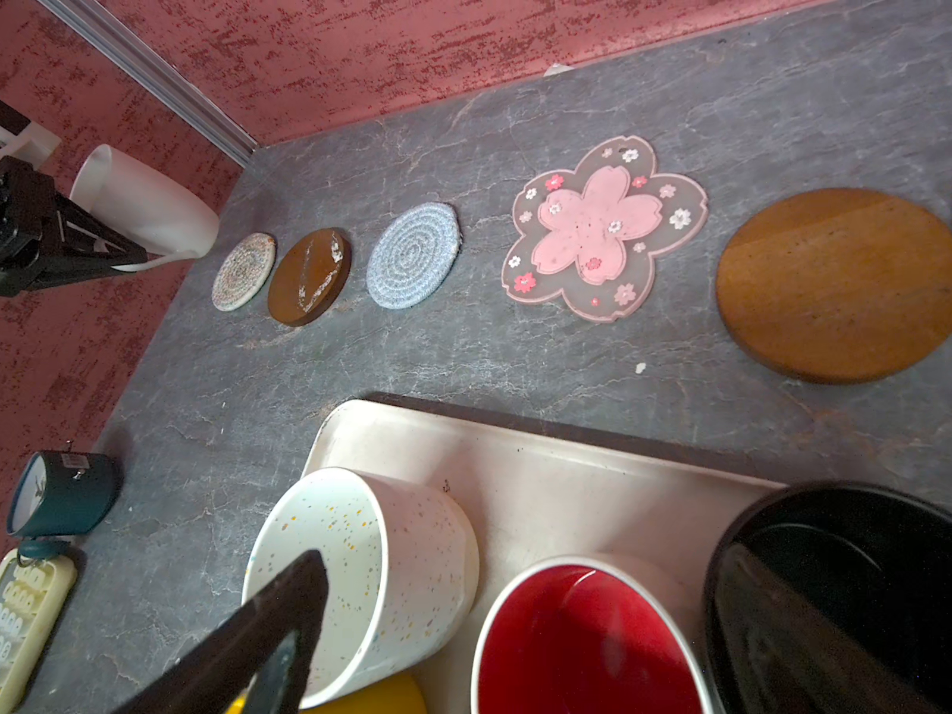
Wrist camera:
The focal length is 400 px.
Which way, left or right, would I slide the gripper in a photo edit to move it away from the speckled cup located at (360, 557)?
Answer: right
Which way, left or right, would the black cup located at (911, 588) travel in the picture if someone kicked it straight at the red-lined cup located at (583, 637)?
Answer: left
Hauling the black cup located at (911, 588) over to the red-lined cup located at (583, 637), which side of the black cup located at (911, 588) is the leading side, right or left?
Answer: left
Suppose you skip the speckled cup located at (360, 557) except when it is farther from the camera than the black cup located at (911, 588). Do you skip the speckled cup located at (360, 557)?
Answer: no
